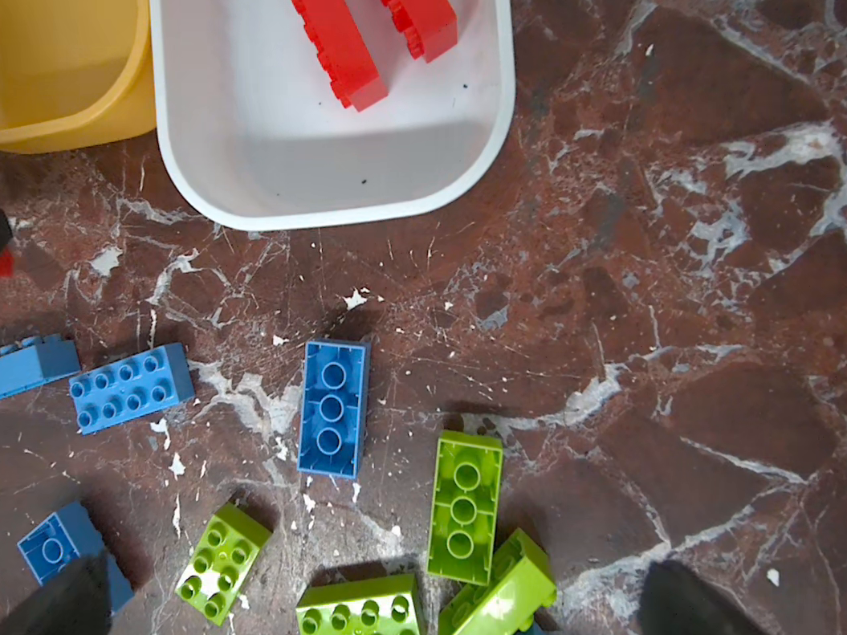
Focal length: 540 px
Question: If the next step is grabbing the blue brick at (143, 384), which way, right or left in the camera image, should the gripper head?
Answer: left

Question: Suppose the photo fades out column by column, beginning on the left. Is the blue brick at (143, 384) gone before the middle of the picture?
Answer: yes

